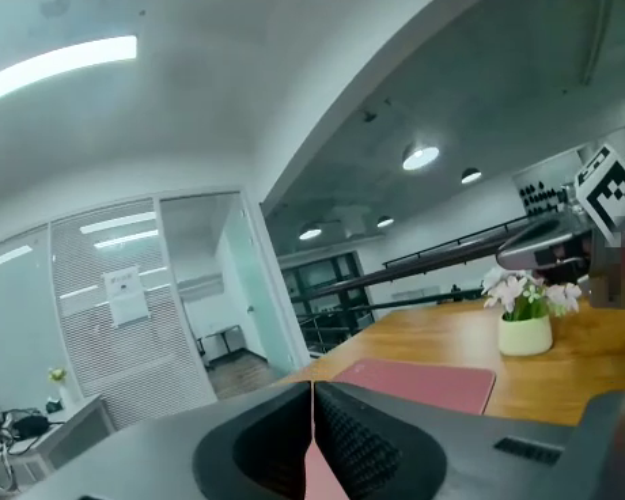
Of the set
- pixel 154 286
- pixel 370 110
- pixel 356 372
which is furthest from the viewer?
pixel 370 110

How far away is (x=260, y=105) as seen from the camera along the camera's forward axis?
2.254m

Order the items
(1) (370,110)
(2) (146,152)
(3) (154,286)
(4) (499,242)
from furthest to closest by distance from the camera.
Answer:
1. (1) (370,110)
2. (2) (146,152)
3. (3) (154,286)
4. (4) (499,242)

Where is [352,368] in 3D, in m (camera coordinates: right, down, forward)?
(0.131, 0.380, 0.581)

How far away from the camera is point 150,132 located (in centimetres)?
205.2

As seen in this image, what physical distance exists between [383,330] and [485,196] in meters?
7.411

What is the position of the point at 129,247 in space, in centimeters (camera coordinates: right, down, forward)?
(-176.8, -7.9, 161.1)

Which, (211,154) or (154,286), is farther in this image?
(211,154)

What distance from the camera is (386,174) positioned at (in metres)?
5.872

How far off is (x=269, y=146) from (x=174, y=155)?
1.184 m

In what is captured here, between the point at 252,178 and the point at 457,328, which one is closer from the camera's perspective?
the point at 457,328

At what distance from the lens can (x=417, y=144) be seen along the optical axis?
8.461 feet

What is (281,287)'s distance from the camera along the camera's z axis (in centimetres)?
231.1

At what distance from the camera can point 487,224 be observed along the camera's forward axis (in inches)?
222.01

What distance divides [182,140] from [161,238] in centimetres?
137.5

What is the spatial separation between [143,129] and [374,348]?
3.318 m

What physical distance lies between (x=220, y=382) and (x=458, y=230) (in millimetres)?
8280

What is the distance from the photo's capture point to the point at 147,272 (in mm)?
1635

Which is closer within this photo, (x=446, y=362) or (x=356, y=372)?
(x=446, y=362)

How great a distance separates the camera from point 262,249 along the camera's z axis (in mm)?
2348

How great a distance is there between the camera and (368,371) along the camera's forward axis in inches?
20.90

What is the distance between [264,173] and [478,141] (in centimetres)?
642.0

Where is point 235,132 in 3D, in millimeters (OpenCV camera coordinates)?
(-1072, -1698, 2684)
